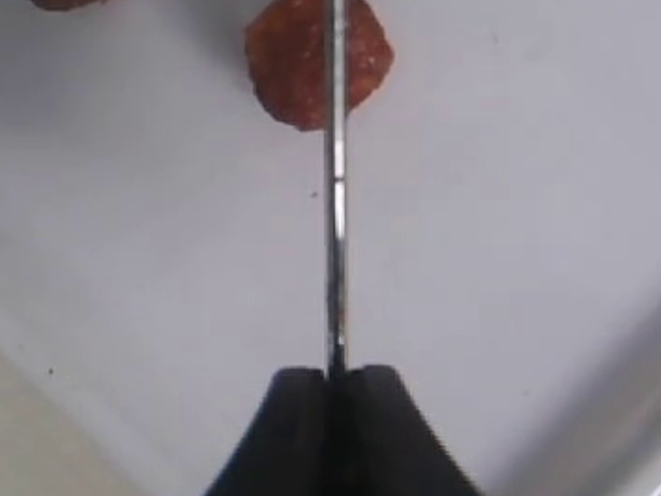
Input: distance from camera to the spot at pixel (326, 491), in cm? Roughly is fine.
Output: 10
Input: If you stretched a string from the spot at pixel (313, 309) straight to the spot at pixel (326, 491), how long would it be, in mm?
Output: 75
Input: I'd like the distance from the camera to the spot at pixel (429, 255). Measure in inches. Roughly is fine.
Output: 7
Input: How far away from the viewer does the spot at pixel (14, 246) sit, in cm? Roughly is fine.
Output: 18
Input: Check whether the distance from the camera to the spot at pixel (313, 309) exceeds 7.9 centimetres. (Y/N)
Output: Y
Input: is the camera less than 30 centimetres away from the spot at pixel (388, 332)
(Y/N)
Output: Y
